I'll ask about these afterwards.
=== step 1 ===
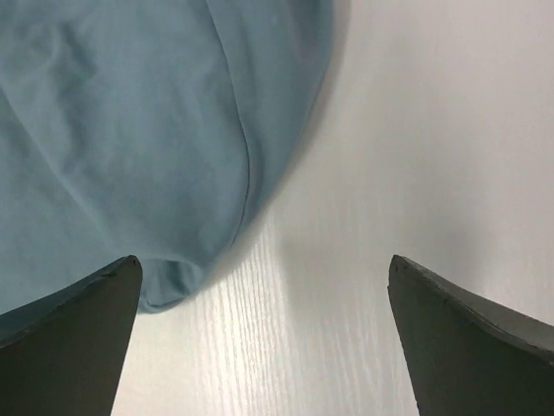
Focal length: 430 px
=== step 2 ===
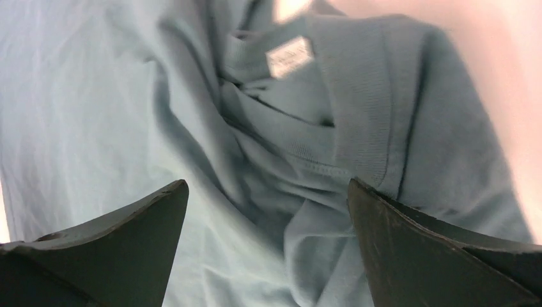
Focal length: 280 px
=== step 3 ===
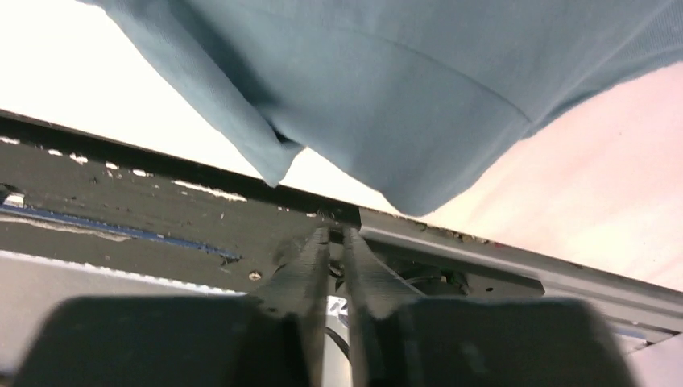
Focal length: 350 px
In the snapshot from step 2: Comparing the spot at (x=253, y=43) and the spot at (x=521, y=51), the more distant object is the spot at (x=253, y=43).
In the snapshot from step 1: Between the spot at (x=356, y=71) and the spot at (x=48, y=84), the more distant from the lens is the spot at (x=48, y=84).
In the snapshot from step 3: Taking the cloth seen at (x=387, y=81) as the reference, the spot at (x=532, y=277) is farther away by 12.2 cm.
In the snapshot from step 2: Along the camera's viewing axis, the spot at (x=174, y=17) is 18.5 cm out.
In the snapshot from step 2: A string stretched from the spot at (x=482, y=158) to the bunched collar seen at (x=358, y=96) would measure 6.1 cm.
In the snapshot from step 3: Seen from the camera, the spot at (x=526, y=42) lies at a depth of 14.3 cm.
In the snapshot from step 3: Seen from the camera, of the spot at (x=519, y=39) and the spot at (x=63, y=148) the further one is the spot at (x=63, y=148).
